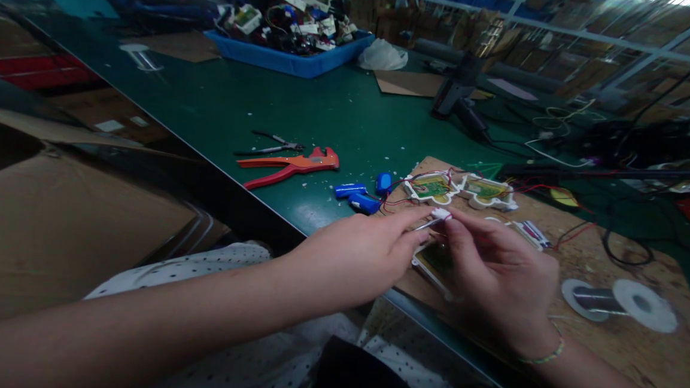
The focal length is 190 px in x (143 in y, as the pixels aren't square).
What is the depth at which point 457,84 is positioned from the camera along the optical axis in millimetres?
414

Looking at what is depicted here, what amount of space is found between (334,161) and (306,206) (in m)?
0.122

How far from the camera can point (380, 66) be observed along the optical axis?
0.696 metres

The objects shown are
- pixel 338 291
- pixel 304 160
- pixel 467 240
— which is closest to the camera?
pixel 338 291

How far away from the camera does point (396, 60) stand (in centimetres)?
69.7

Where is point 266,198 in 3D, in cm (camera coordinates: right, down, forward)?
(-12.7, 1.1, 32.2)

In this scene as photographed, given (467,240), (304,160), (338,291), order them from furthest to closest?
(304,160) > (467,240) > (338,291)

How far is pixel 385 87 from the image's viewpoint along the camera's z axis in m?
0.608

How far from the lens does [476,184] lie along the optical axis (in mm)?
316

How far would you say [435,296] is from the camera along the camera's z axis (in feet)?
0.703

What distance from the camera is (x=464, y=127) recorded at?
0.460 m

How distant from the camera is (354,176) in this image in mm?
357

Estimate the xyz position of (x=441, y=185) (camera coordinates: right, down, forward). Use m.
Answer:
(0.171, -0.019, 0.312)

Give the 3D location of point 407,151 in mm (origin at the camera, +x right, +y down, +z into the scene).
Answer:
(145, -129, 412)

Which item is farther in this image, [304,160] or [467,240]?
[304,160]

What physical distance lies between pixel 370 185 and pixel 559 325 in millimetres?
338

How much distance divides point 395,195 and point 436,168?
0.131m

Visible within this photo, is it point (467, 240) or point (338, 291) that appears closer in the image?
point (338, 291)

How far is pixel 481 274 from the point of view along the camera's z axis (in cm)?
14.7

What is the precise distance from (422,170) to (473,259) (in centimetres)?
24.2

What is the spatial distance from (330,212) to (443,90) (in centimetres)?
50.5

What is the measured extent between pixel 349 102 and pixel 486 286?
0.620 metres
